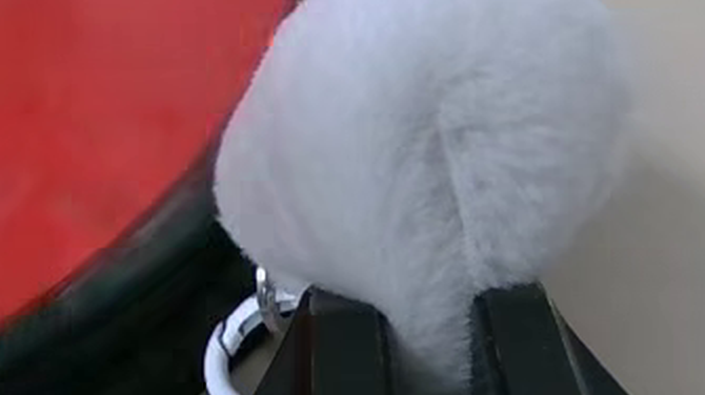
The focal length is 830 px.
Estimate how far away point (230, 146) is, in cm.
9.1
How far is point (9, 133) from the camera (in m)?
0.145
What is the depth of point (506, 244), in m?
0.079
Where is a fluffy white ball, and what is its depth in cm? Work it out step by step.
Location: (424, 150)
Opposite edges: (277, 38), (572, 240)
Size in the image = sqrt((572 - 277)**2 + (240 - 38)**2) = 358 px
Actual size ~ 3.6 cm
Distance from the camera = focal length * actual size / size in the image = 830 * 3.6 / 358 = 8.3 cm
